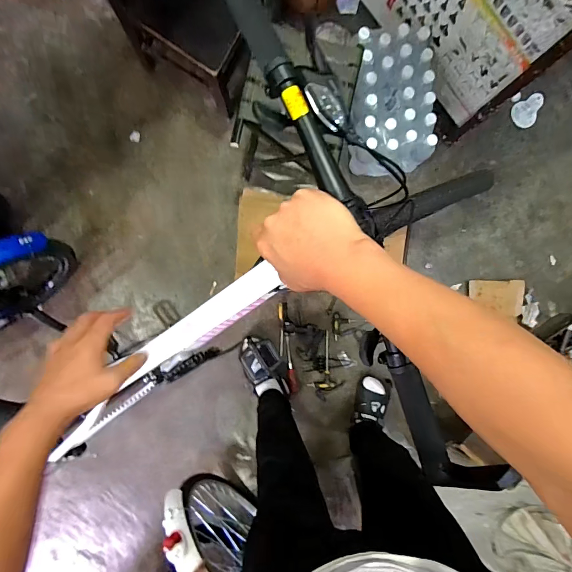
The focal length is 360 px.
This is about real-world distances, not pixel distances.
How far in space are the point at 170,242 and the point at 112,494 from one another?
3.062 ft

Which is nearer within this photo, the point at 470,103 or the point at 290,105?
the point at 290,105

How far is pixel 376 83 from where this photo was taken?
111.6cm

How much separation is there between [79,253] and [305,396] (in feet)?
3.062

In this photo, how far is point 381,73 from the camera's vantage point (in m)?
1.117

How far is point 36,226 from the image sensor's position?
1.293 metres

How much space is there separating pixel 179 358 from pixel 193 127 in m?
0.791

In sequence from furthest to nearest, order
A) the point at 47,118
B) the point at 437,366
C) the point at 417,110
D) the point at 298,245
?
the point at 47,118 > the point at 417,110 > the point at 298,245 > the point at 437,366

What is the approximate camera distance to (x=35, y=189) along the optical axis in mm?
1299

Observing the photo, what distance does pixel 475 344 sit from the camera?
0.766 feet

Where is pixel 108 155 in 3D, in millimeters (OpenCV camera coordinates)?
(-599, -439, 1290)

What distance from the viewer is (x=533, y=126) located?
1.319m

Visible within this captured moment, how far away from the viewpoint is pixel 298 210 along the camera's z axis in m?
0.352

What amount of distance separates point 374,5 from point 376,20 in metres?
0.054

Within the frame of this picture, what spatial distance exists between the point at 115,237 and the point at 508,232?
1.417 metres

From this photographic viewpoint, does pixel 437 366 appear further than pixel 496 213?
No

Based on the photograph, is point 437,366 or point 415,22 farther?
point 415,22

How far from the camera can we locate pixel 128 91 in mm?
1265

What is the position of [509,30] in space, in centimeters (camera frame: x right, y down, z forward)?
(54.8, -62.5, 89.3)

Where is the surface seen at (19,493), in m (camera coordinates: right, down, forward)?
(-0.248, 0.194, 0.343)

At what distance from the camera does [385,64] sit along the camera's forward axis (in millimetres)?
1092

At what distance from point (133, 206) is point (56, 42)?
0.574m

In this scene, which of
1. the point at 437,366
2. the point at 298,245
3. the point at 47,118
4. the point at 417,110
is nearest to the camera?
the point at 437,366
